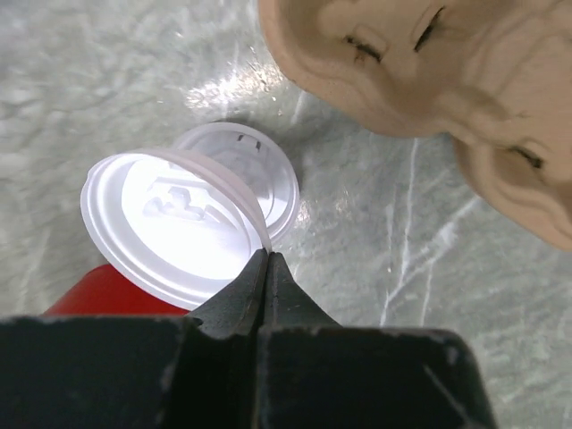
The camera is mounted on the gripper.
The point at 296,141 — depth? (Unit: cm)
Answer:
22.7 centimeters or so.
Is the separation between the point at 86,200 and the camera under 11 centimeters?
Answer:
no
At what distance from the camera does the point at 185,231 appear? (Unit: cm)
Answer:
Close to 16.0 centimeters.
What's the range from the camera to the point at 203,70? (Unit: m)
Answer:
I'd estimate 0.214 meters.
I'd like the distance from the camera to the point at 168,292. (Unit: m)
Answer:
It's 0.171 meters away.
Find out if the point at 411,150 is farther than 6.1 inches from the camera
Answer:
yes
